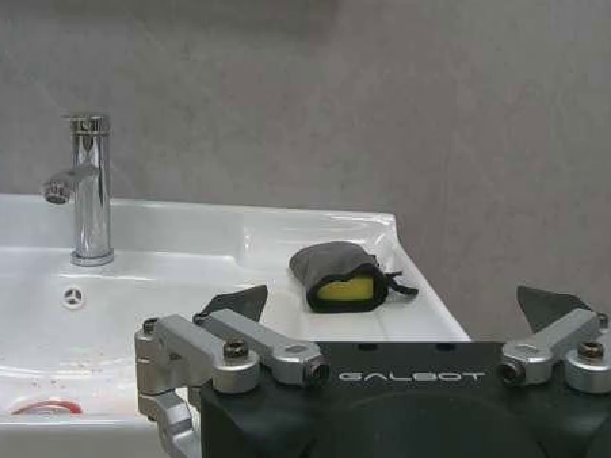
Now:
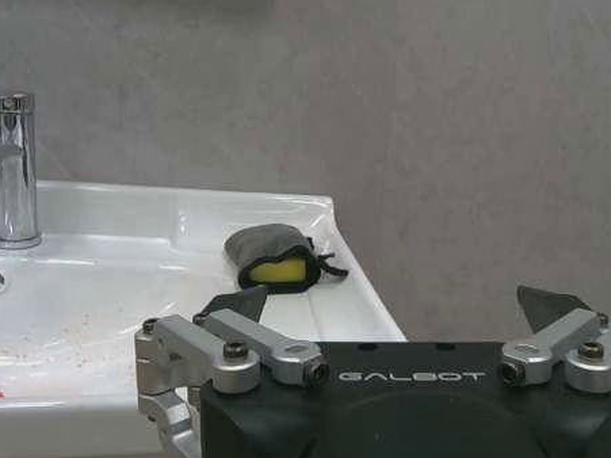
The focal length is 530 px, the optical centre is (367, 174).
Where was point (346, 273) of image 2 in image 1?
[415, 291]
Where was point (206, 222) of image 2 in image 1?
[270, 240]
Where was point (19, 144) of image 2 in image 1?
[95, 164]
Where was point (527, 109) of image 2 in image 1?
[593, 122]
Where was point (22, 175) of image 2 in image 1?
[97, 194]
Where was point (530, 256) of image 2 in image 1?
[598, 275]
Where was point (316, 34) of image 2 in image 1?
[377, 51]
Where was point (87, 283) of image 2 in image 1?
[158, 300]
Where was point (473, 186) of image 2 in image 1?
[537, 202]
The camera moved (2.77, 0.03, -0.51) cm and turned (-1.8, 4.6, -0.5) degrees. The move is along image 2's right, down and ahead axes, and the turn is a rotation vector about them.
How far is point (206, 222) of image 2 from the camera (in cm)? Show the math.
In image 1: (270, 240)
Lens distortion: small
With the camera's turn undone = (270, 240) rotated by (1.8, -4.6, 0.5) degrees = (225, 223)
Parallax in x = 225 - 206 = 19 px
Pixels from centre = 225 - 367 = -142 px
Depth = (focal length * move right - pixels from centre * move ahead) / parallax = (530 * 2.77 - (-142) * (-0.51)) / 19 = (1468.1 - 72.42) / 19 = 1395.68 / 19 = 73.5 cm
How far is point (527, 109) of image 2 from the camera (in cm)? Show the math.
In image 1: (593, 122)
Lens distortion: small
With the camera's turn undone = (593, 122) rotated by (1.8, -4.6, 0.5) degrees = (545, 109)
Parallax in x = 545 - 527 = 18 px
Pixels from centre = 545 - 367 = 178 px
Depth = (focal length * move right - pixels from centre * move ahead) / parallax = (530 * 2.77 - 178 * (-0.51)) / 18 = (1468.1 - (-90.78)) / 18 = 1558.88 / 18 = 86.6 cm
